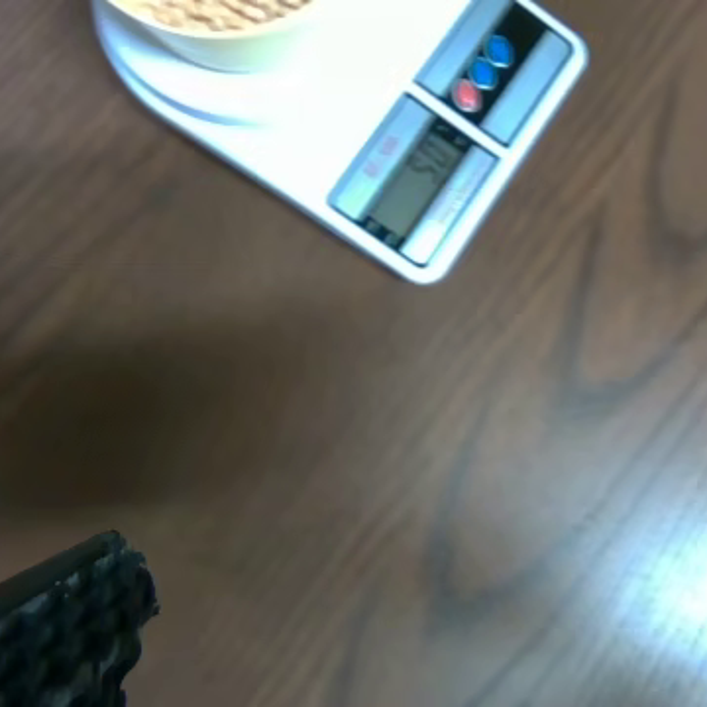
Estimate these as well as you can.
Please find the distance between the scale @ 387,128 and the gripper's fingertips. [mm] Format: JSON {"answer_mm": 248}
